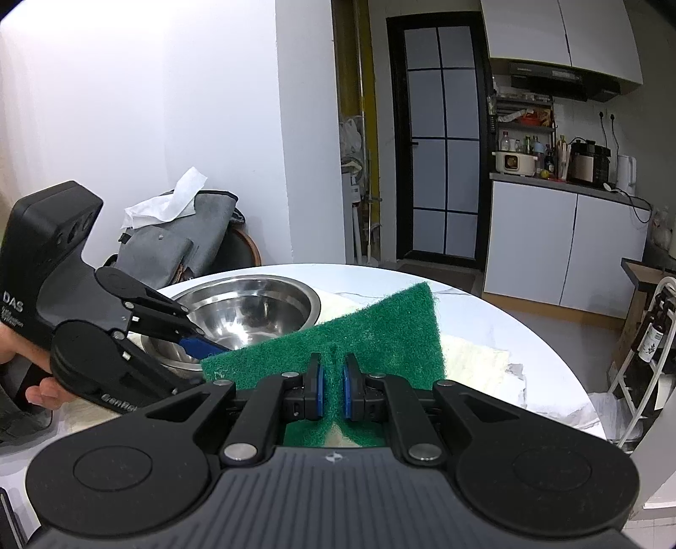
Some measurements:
Question: Report the point-to-point distance between the range hood at pixel (558, 80) and the black-framed glazed door at pixel (440, 144).
(A) 1.4 m
(B) 1.0 m
Answer: (B) 1.0 m

Question: Is the range hood at pixel (558, 80) further back in the scene than the surface at (352, 82)?
(A) Yes
(B) No
Answer: (B) No

Question: Which is further off, the dark cooker at pixel (585, 165) or the black-framed glazed door at pixel (440, 144)?
(A) the dark cooker
(B) the black-framed glazed door
Answer: (B) the black-framed glazed door

Question: Say which is more distant from the camera: the surface at (156, 265) or the surface at (497, 135).
(A) the surface at (497, 135)
(B) the surface at (156, 265)
Answer: (A) the surface at (497, 135)

Question: In terms of depth, which comes first from the camera: the surface at (220, 401) or the surface at (412, 122)?
(A) the surface at (412, 122)
(B) the surface at (220, 401)
Answer: (B) the surface at (220, 401)

Question: Of the surface at (481, 199) and the surface at (266, 206), which is a longer way from the camera?
(A) the surface at (266, 206)
(B) the surface at (481, 199)
Answer: (B) the surface at (481, 199)

Question: What's the 3D distance the dark cooker at pixel (585, 165) to the surface at (352, 82)?
(A) 0.9 m
(B) 0.5 m
(C) 1.6 m
Answer: (C) 1.6 m

